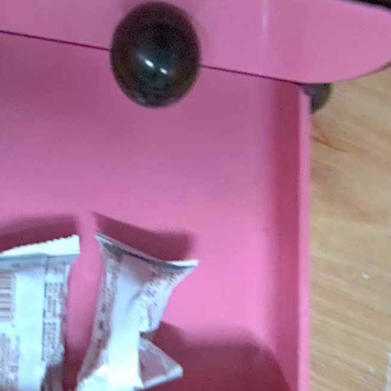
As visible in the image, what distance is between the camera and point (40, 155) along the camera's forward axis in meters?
0.199

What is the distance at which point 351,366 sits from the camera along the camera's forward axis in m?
0.251

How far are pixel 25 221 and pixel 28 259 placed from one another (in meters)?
0.020

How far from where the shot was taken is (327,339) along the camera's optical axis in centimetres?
24.9

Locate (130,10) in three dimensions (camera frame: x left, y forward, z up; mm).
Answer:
(22, 134, 56)

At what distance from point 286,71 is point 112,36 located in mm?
73

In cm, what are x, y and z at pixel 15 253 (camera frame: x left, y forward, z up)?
(8.6, 18.0, -2.6)

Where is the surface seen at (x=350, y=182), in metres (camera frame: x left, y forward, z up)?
(-0.097, 0.271, 0.006)

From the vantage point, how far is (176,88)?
13.5cm

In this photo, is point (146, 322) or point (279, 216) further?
point (279, 216)

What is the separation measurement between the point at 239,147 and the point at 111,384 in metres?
0.138

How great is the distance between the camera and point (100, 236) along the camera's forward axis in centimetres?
19.5

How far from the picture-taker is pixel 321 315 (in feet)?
0.820

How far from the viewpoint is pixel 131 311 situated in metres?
0.177

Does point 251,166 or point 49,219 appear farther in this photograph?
point 251,166

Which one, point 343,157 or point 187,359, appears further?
point 343,157

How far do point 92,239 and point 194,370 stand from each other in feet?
0.279

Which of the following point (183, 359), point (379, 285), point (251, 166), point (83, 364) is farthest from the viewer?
point (379, 285)

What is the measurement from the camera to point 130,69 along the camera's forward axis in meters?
0.130

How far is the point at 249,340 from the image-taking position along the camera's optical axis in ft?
0.732

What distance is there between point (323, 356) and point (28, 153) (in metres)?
0.203

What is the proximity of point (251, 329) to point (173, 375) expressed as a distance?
0.184 feet

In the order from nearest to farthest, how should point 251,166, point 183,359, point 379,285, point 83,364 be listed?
1. point 83,364
2. point 183,359
3. point 251,166
4. point 379,285
